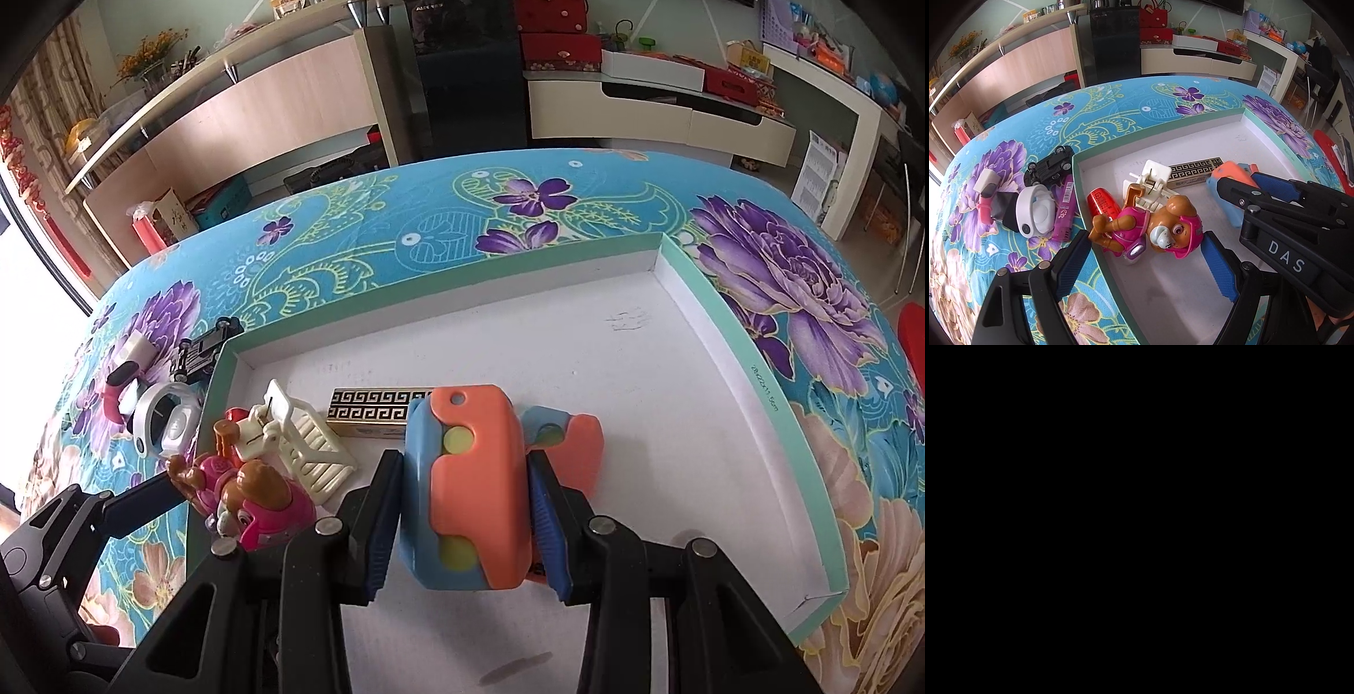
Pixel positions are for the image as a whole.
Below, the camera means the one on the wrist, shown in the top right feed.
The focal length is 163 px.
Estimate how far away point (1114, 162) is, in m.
0.197
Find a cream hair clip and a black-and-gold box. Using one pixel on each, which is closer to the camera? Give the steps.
Cream hair clip: pixel (1150, 183), depth ≈ 13.0 cm
Black-and-gold box: pixel (1195, 171), depth ≈ 16.9 cm
Depths: 13.0 < 16.9
Closer to the camera: cream hair clip
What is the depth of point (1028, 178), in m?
0.162
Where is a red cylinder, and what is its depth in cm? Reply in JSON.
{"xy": [1101, 204], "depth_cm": 14.5}
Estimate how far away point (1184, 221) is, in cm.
10.2
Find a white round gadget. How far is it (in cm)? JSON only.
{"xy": [1035, 209], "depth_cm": 15.4}
